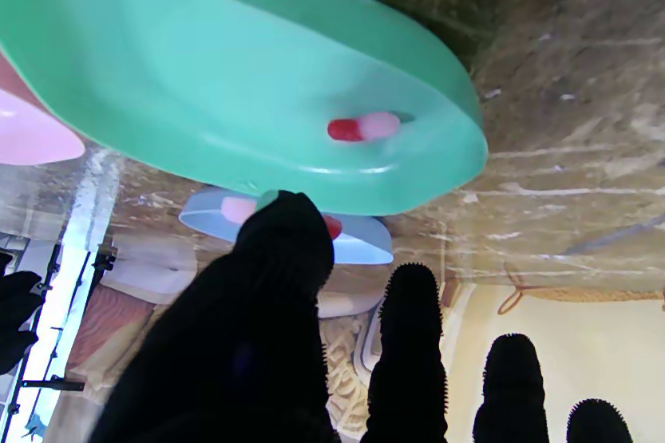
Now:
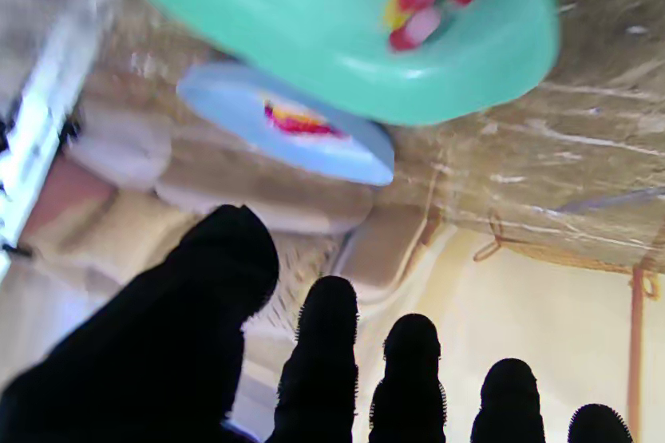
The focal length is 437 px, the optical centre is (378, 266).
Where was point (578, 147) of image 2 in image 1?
[558, 198]
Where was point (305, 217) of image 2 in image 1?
[329, 301]
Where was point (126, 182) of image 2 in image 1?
[160, 298]
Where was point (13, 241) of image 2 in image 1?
[63, 372]
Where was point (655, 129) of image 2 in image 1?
[623, 172]
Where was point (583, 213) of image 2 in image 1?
[590, 253]
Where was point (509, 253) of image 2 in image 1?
[533, 300]
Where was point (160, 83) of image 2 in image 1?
[171, 213]
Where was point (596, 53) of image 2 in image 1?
[539, 122]
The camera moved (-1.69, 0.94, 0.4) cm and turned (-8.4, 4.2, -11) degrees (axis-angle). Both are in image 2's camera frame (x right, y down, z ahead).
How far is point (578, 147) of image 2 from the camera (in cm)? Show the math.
Match in image 1: (558, 198)
Lens distortion: small
With the camera's turn undone = (558, 198) rotated by (8.4, -4.2, 11) degrees = (542, 167)
Parallax in x = 542 − 578 = -36 px
Pixels from centre = 542 − 378 = 164 px
Depth = (focal length × move right − pixels from centre × move ahead) / parallax = (437 × (-1.69) − 164 × 0.4) / (-36) = (-738.53 − 65.6) / (-36) = -804.13 / (-36) = 22.3 cm
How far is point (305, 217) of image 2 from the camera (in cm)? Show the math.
Match in image 1: (329, 301)
Lens distortion: small
With the camera's turn undone = (329, 301) rotated by (8.4, -4.2, 11) degrees = (297, 224)
Parallax in x = 297 − 305 = -8 px, too small to triangulate
Depth by eye ≈ 64.7 cm
